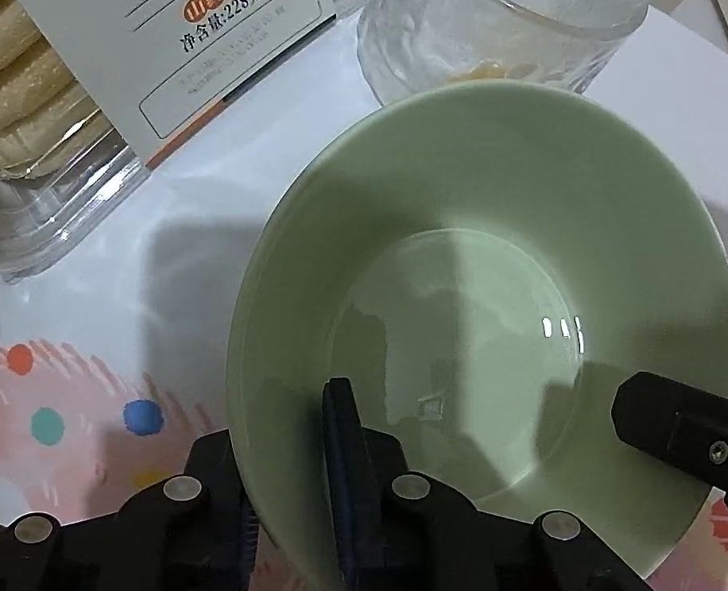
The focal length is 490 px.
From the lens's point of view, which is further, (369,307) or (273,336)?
(369,307)

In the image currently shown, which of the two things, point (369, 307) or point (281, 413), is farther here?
point (369, 307)

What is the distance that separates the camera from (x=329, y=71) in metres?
0.152

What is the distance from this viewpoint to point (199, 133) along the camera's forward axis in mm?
143

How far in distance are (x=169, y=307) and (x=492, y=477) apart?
109mm

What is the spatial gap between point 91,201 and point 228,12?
7.1cm

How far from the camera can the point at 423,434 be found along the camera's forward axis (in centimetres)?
13.6

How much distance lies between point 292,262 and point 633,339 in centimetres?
10.0

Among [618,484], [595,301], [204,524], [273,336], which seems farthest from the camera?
[595,301]

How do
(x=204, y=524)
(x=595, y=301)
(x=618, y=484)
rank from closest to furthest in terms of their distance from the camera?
(x=204, y=524) → (x=618, y=484) → (x=595, y=301)

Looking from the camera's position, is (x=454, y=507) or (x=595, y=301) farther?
(x=595, y=301)

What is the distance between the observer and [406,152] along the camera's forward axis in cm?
10.2

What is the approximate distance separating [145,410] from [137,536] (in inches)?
2.96

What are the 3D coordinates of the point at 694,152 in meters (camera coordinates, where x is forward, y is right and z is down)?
(0.172, 0.146, -0.058)

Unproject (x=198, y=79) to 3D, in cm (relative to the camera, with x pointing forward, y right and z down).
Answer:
(12.5, -4.6, -6.2)

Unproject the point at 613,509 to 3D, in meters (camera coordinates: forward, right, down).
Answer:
(0.109, 0.067, 0.056)

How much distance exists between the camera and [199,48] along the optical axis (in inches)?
4.60

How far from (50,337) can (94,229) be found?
3.8cm

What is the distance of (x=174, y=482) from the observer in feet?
0.252

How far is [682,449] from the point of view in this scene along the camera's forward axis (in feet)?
0.302

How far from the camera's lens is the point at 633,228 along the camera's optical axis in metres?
0.114

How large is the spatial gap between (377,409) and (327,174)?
72 millimetres

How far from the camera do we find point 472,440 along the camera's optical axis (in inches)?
5.46
